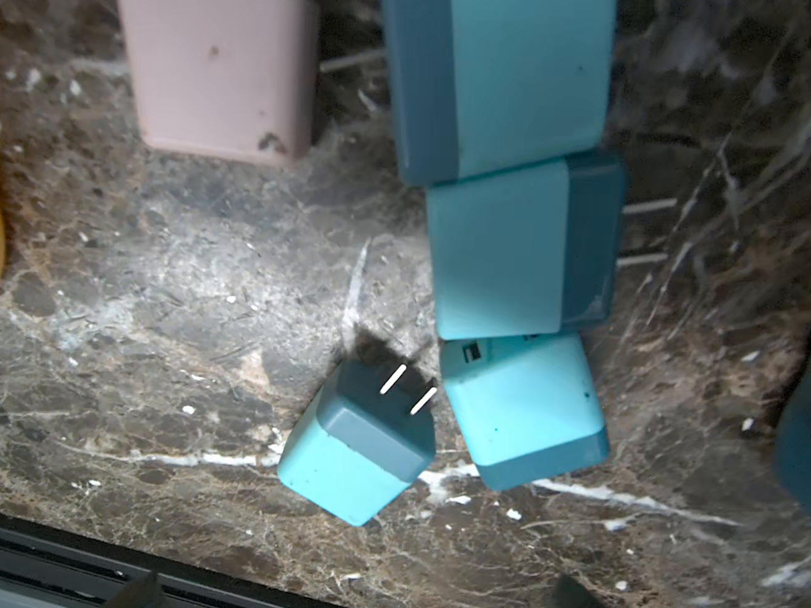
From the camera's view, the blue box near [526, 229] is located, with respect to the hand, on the right.
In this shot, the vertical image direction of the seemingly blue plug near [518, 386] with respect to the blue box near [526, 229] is down.
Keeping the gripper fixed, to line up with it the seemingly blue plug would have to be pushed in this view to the left.
